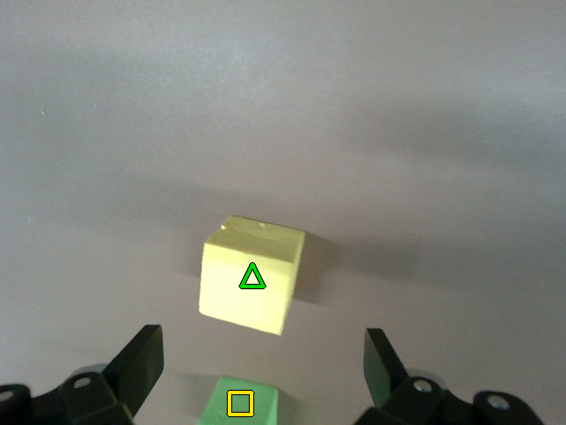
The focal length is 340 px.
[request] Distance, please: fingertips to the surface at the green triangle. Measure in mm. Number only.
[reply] 75
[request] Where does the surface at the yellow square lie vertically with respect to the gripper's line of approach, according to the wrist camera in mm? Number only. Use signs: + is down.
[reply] 127
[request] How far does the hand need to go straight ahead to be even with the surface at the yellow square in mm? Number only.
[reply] 147
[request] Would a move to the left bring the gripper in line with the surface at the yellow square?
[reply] yes
